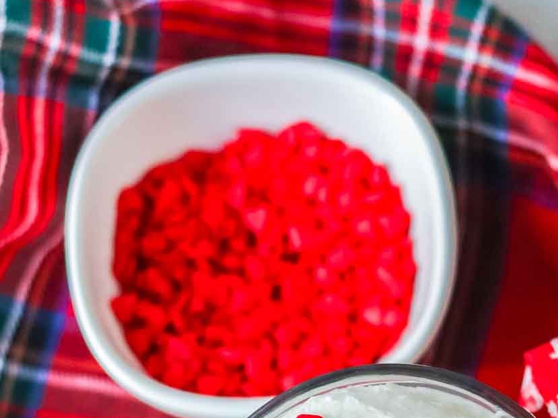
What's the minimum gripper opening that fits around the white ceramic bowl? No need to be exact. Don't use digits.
Three inches

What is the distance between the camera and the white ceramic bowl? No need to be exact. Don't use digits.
Twenty inches

